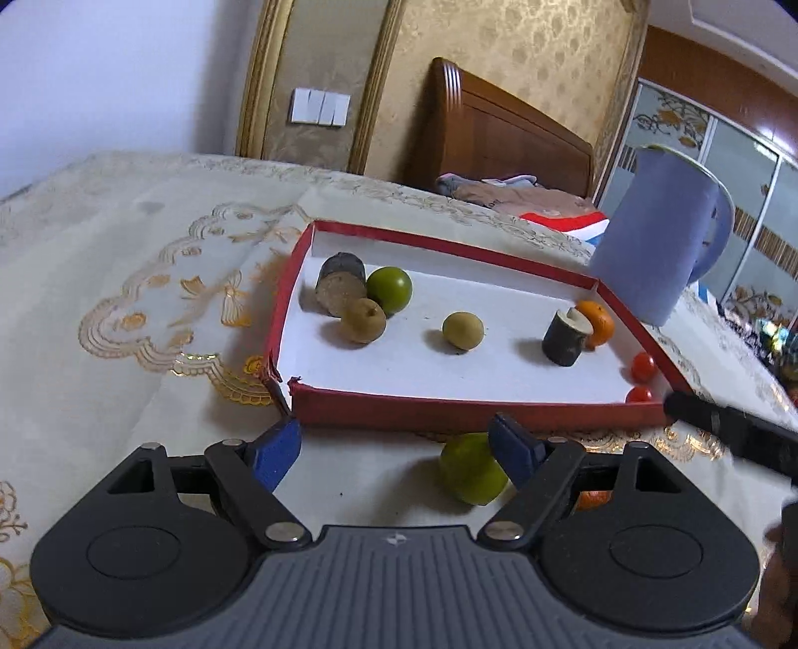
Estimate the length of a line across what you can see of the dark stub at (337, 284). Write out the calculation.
True size ≈ 4.1 cm
Opposite edges: (317, 301), (363, 264)
Size in the image = sqrt((363 - 317)^2 + (301 - 264)^2) = 59 px
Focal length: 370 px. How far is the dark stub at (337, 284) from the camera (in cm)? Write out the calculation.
Distance = focal length * true size / size in the image = 370 * 4.1 / 59 = 25.7 cm
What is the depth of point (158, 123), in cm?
64.4
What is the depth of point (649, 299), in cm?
41.1
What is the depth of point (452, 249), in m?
0.34
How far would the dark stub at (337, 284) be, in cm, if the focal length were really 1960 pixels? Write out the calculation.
Distance = focal length * true size / size in the image = 1960 * 4.1 / 59 = 136.2 cm
